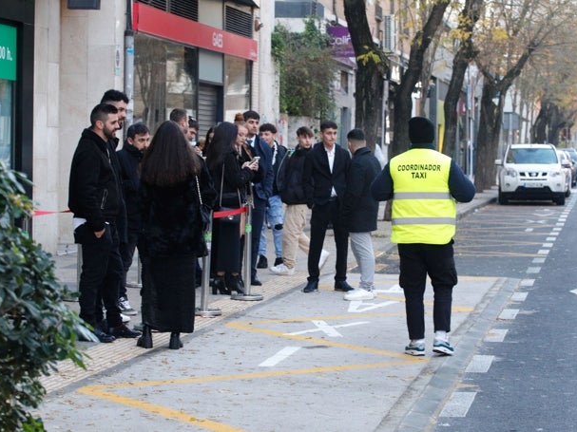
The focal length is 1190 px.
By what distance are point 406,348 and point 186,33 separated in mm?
12423

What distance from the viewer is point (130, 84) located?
1673 cm

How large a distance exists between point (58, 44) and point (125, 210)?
6.65 meters

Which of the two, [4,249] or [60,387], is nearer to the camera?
[4,249]

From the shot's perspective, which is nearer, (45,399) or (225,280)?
(45,399)

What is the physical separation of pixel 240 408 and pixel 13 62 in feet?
30.0

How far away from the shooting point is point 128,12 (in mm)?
17561

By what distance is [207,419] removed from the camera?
6722 mm

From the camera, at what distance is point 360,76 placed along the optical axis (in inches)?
859

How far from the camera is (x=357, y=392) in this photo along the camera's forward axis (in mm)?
7587

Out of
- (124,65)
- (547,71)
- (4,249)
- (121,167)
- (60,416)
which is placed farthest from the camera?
(547,71)

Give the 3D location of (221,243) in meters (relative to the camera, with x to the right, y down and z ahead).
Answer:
(-0.68, 0.28, 12.09)

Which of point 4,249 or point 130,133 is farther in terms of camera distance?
point 130,133

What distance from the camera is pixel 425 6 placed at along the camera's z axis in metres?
20.4

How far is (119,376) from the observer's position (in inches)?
314

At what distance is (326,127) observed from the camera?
13.0 m

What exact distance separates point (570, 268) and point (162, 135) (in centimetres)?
874

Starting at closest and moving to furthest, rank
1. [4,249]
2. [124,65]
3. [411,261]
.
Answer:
[4,249], [411,261], [124,65]

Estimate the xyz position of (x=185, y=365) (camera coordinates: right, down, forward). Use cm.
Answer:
(-73, 106, 847)

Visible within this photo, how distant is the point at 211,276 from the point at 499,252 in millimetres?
7319

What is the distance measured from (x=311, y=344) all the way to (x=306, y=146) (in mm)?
4746

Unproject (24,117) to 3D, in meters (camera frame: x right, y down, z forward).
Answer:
(-3.36, -1.26, 15.18)

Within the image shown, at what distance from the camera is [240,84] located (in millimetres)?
23881
